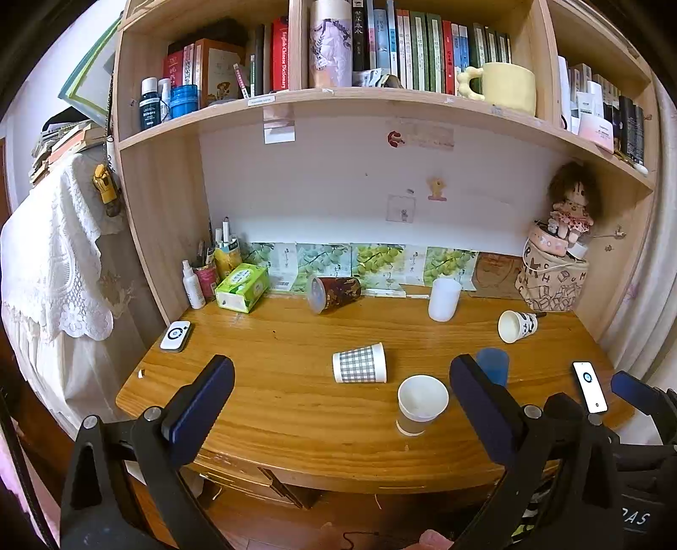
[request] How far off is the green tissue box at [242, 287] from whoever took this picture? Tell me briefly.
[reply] 0.591 meters or so.
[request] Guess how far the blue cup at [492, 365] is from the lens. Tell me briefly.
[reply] 0.384 meters.
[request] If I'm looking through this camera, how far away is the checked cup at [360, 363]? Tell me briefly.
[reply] About 0.406 meters.
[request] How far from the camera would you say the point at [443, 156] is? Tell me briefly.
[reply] I'd say 0.551 meters.
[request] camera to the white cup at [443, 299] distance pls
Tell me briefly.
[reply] Approximately 0.540 meters.
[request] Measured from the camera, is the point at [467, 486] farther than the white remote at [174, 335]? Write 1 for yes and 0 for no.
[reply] 0
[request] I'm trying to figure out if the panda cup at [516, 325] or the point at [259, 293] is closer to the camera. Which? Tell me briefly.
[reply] The panda cup at [516, 325] is in front.
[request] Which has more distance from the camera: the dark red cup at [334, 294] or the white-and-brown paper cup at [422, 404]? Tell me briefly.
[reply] The dark red cup sits farther back.
